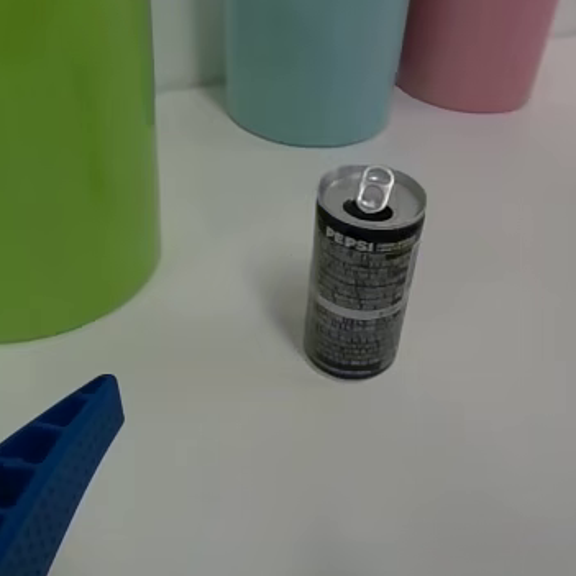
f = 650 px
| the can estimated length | 0.11 m. |
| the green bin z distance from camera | 0.27 m. |
